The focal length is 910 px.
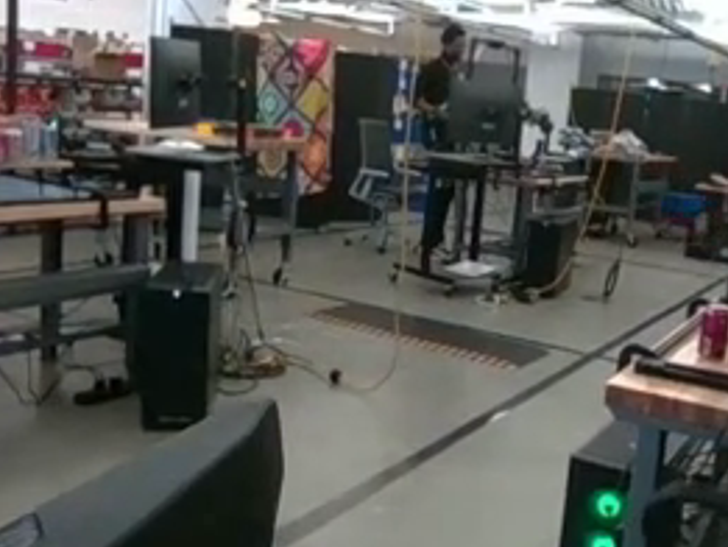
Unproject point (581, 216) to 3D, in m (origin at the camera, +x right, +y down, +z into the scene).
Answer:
(1.495, -0.391, 6.052)

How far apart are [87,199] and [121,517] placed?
151.62 inches

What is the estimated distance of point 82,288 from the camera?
12.651 ft

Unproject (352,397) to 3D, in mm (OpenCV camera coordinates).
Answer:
(-36, 567, 4180)

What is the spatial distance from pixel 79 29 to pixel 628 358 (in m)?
4.683

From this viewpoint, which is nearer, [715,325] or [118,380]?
[715,325]

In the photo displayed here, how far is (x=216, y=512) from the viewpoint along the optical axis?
0.295 ft

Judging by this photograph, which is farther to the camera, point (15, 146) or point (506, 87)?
point (506, 87)

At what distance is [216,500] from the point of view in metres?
0.090

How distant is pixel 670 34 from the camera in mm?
5556

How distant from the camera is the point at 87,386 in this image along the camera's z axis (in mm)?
4066

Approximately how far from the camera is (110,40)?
19.012ft

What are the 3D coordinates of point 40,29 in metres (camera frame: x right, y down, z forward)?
(-1.837, -1.412, 5.599)

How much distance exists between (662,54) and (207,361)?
3677 mm

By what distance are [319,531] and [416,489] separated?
46.7 cm

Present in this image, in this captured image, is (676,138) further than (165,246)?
Yes

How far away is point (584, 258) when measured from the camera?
6.440m

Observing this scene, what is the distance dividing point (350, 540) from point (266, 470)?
2911 mm

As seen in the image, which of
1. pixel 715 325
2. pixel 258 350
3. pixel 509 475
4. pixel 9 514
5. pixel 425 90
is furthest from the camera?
pixel 425 90

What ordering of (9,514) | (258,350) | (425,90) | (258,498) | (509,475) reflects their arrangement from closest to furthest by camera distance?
(258,498), (9,514), (509,475), (258,350), (425,90)

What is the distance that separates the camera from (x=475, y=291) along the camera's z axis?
20.481ft

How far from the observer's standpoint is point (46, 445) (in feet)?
11.510

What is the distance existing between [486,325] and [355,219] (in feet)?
5.339
